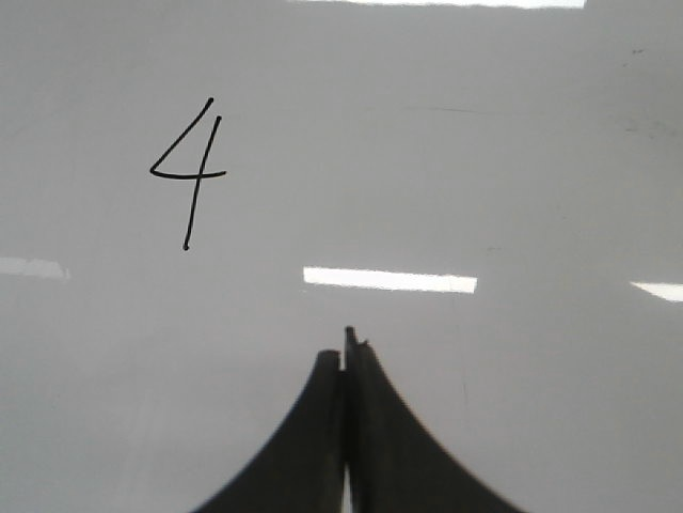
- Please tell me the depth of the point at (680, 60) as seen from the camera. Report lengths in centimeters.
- 37.9 cm
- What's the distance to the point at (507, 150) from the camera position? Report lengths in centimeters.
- 37.1 cm
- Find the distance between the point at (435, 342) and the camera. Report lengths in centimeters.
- 34.8 cm
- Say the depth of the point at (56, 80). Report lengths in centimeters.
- 38.8 cm
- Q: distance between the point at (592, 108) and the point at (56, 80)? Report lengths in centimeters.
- 38.7 cm
